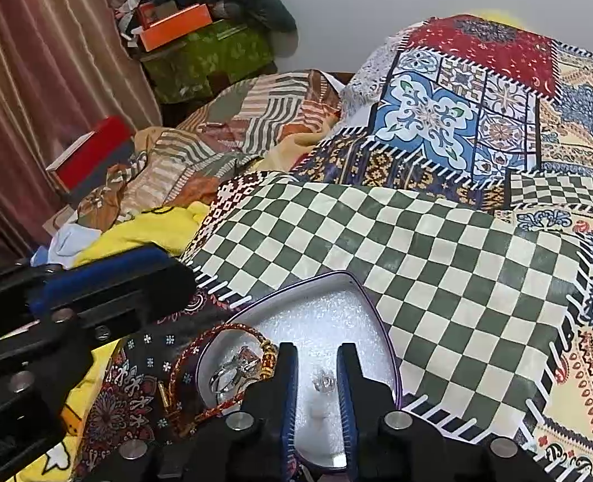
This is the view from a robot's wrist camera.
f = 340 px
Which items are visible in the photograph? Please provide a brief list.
Black gripper, tray, beaded band, patterned fabrics, curtain.

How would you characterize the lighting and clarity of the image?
The scene is adequately lit, although the image is somewhat soft and lacks fine detail.

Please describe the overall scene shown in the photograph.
A black robotic gripper is positioned over a shallow, pale tray with a dark rim, which holds small shiny items and a red and gold beaded band. The tray rests on a patchwork-patterned fabric that includes a green and white checkered section. Rumpled cloths, a striped curtain and assorted objects appear in the background.

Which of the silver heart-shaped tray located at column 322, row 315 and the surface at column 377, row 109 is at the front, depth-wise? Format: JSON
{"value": "silver heart-shaped tray located at column 322, row 315"}

